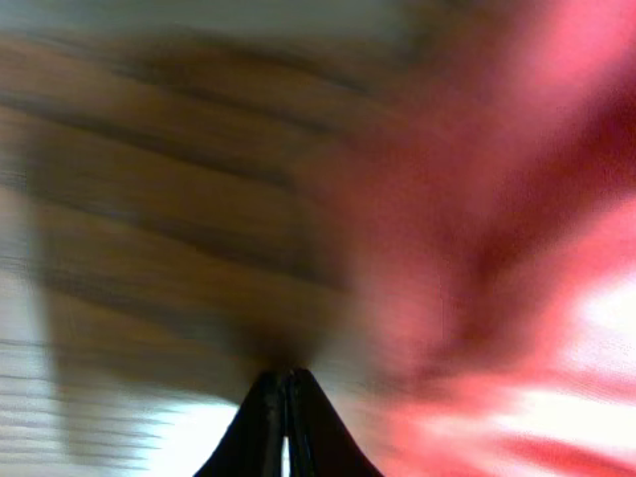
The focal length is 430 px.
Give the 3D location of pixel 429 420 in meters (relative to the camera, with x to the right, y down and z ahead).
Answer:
(0.027, 0.044, 0.105)

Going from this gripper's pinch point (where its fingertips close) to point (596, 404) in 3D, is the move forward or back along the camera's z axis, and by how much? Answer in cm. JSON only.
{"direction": "forward", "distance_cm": 1.9}

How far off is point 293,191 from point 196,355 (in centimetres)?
4.0

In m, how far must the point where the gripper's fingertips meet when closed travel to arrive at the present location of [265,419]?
0.03

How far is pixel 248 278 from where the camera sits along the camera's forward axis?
0.09 m

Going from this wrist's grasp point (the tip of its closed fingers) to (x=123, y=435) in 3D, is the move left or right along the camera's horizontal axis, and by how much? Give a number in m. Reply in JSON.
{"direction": "left", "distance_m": 0.034}

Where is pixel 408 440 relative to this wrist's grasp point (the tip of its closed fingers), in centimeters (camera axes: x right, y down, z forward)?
(3.0, 1.5, 1.1)

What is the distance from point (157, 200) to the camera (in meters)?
0.08

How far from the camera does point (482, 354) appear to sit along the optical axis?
0.10 metres

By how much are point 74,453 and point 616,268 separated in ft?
0.41

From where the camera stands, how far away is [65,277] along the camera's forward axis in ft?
0.26

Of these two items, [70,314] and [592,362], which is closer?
[70,314]

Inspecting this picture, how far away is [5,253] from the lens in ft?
0.25

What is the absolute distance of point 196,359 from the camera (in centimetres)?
9.0

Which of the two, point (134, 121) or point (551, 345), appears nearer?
point (134, 121)

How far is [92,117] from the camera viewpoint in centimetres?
7.3

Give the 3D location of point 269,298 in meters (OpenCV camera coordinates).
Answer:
(-0.011, 0.013, 0.091)

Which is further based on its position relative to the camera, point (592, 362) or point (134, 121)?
point (592, 362)

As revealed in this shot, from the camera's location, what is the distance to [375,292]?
9.6cm

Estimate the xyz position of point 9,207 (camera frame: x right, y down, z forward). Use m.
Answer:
(-0.056, -0.006, 0.073)

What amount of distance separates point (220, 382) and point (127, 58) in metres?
0.07

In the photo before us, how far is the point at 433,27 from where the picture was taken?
0.281 feet

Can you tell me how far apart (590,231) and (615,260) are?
1.0 cm

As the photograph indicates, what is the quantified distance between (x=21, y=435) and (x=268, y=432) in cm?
5.7

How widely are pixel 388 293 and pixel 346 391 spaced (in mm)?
25
